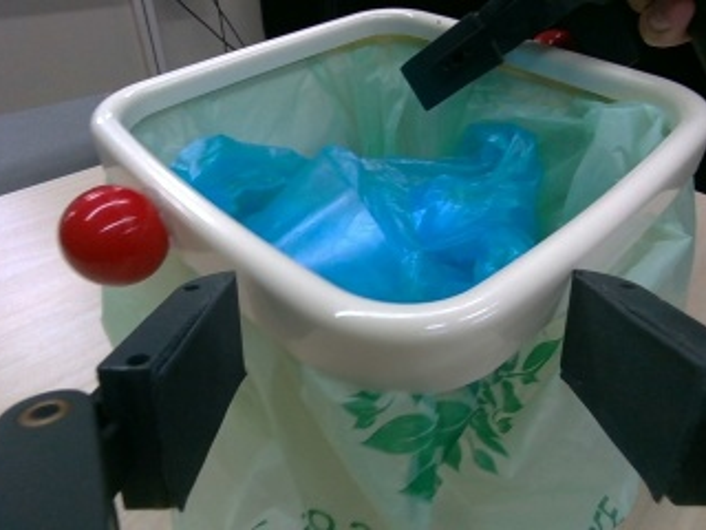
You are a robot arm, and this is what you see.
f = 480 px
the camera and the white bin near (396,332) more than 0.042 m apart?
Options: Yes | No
Yes
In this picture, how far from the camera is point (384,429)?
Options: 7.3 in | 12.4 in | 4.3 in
4.3 in
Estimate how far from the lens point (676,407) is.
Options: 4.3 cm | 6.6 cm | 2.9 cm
6.6 cm
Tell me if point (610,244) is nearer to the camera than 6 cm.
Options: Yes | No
No
